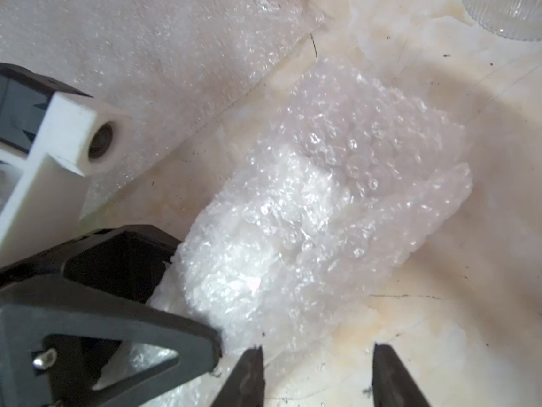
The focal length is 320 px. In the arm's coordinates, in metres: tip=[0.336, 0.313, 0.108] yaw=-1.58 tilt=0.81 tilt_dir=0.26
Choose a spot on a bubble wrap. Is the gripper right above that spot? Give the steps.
Bubble wrap: at (352, 179)
Where the gripper would land: (359, 341)
Gap right in the image ≈ 0.011 m, ignoring height (the point only appears left of the landing spot because of the viewpoint)
Gap up in the image ≈ 0.063 m
Image right, in the arm's axes = (cos(yaw), sin(yaw)) = (cos(-1.58), sin(-1.58)) = (-0.009, -1.000)
Image up, in the arm's axes = (-sin(yaw), cos(yaw)) = (1.000, -0.009)
Move = gap right * image right + gap up * image up = 0.011 * (-0.009, -1.000) + 0.063 * (1.000, -0.009) = (0.063, -0.012) m
Target = tip + move = (0.336, 0.313) + (0.063, -0.012) = (0.399, 0.301) m
Length of the move = sqrt(0.063^2 + (-0.012)^2) = 0.064 m
Lined up (within 0.02 m)? 0.064 >= 0.02, so no
